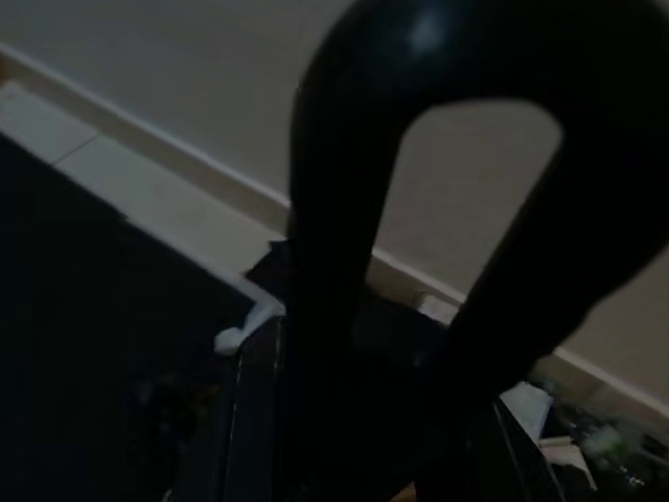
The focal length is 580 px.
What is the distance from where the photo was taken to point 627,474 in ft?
2.531

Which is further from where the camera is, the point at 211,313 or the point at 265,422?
the point at 211,313

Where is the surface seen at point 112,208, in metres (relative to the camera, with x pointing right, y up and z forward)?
(-0.391, 0.075, 0.993)

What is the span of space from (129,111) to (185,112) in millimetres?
152

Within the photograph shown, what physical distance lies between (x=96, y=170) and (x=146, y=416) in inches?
20.00

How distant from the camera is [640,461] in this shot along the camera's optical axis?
2.574 ft

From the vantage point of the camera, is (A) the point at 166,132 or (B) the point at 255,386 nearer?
(B) the point at 255,386

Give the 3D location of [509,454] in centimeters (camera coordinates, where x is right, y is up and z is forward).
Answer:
(2.2, -2.6, 7.4)

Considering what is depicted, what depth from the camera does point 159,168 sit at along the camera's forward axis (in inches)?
41.90

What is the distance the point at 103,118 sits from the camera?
106.7 cm

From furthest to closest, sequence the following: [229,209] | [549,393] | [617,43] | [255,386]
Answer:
[229,209]
[549,393]
[255,386]
[617,43]

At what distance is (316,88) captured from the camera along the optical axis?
0.062 m

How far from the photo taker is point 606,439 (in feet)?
2.602

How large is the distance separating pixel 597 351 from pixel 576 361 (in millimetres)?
34

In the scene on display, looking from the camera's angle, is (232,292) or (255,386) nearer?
(255,386)

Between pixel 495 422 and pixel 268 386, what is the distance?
1.21 inches

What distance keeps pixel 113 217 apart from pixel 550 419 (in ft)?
2.513

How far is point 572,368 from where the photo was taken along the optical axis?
81.8cm

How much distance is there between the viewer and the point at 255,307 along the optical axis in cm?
89.4

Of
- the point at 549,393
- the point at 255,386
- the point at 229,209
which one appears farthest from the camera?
the point at 229,209

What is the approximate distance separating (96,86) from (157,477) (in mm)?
696

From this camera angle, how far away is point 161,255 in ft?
3.099

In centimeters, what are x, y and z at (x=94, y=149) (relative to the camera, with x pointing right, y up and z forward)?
(-46.1, 19.6, 107.7)
